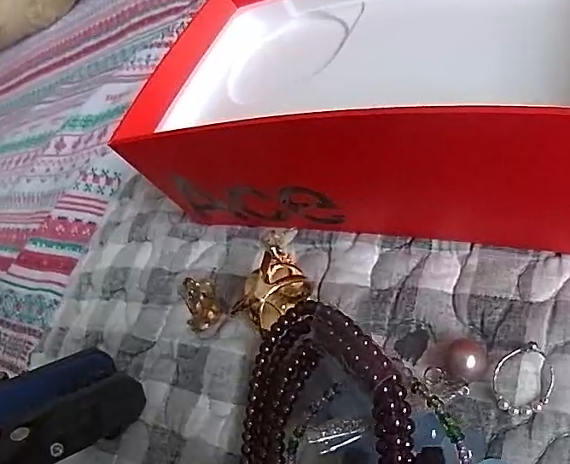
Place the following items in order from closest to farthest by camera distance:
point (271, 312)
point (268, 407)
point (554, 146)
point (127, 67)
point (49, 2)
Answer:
point (554, 146)
point (268, 407)
point (271, 312)
point (127, 67)
point (49, 2)

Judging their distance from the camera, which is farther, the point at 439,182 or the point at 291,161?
the point at 291,161

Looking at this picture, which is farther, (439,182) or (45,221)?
(45,221)

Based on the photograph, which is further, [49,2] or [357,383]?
[49,2]

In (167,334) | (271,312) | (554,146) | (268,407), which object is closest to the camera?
(554,146)

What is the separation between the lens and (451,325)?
5.52 inches

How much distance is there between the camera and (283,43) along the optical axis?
0.676 feet

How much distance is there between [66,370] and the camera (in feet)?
0.616

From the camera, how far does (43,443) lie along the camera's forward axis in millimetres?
145

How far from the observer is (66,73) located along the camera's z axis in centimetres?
68.4

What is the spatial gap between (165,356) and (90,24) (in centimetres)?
65.6

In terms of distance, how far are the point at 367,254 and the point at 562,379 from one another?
0.076 m

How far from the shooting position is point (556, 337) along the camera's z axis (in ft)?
0.397

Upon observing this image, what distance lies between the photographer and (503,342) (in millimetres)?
129

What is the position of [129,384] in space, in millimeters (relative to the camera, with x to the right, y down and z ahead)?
(-57, 51, 177)

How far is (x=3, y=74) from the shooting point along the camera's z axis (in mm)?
913

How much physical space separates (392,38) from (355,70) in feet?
0.057

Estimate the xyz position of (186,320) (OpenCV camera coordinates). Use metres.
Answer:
(-0.038, 0.032, 0.196)

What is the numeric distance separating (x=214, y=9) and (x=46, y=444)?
181mm

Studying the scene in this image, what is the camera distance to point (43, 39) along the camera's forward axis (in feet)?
2.645

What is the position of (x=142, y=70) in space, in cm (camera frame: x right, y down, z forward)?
(-14.0, -15.6, 47.6)

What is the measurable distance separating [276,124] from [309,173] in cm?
2.2

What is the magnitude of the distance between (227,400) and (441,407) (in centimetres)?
7.3
